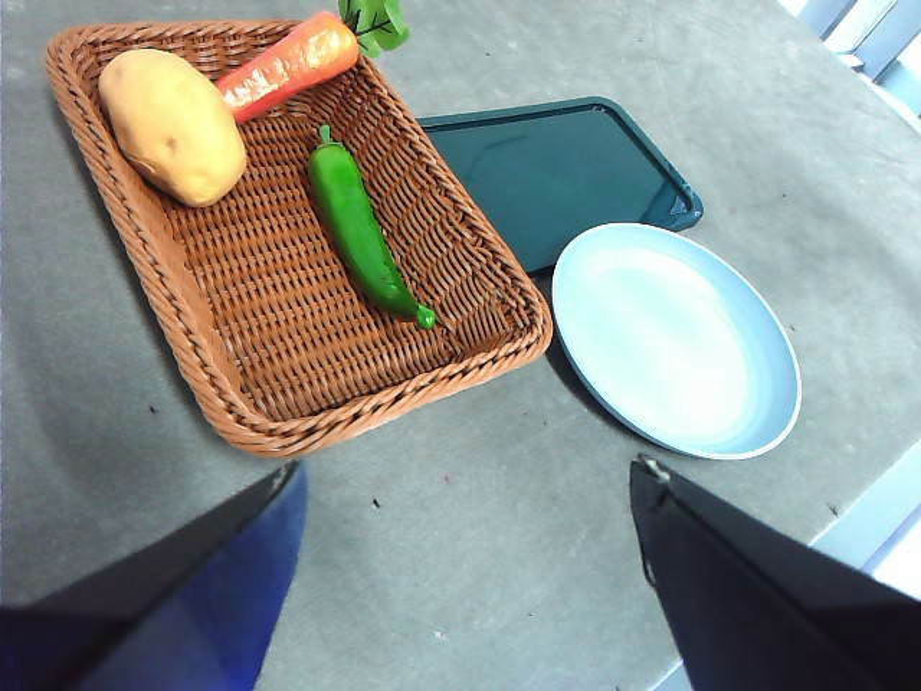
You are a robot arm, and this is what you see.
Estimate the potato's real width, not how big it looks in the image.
Around 5.9 cm across.
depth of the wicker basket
Its depth is about 36.0 cm.
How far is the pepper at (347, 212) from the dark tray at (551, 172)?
22.0 cm
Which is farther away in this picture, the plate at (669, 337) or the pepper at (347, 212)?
The plate is the farther one.
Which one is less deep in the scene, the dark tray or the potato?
The potato is closer.
